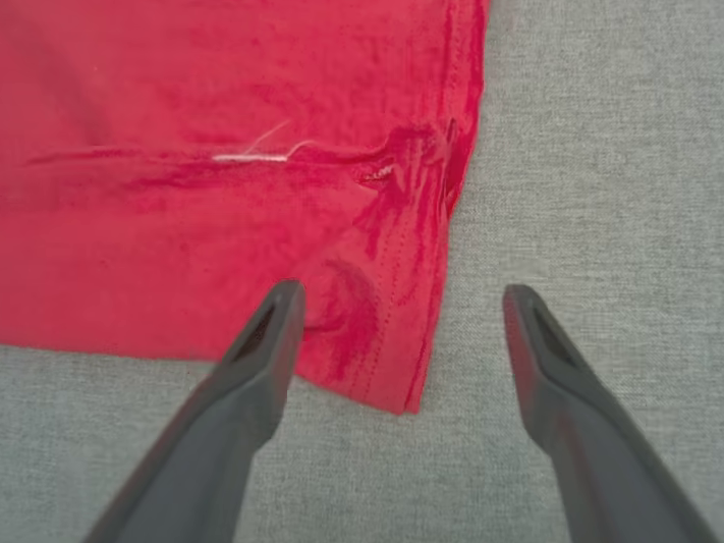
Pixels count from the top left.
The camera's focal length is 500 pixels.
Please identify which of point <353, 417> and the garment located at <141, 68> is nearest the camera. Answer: point <353, 417>
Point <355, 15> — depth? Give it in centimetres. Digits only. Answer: 20.2
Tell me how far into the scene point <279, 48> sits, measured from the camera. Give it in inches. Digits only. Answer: 8.0
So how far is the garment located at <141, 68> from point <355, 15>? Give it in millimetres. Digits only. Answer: 96
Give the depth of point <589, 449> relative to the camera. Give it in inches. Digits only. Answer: 2.7
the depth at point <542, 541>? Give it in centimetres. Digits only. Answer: 15.5
